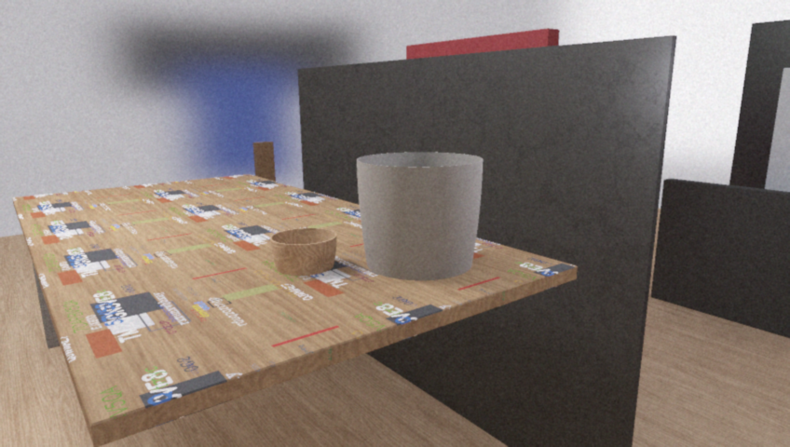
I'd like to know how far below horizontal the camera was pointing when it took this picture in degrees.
14
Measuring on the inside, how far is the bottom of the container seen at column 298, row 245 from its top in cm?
6.3
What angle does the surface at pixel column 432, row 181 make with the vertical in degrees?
1
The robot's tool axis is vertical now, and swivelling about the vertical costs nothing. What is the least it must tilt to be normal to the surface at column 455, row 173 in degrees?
89
